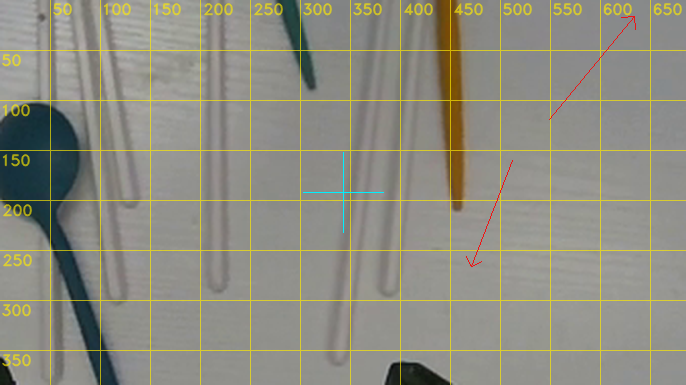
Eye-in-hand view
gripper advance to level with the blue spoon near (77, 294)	12 centimeters
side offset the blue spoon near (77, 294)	Left by 6 centimeters
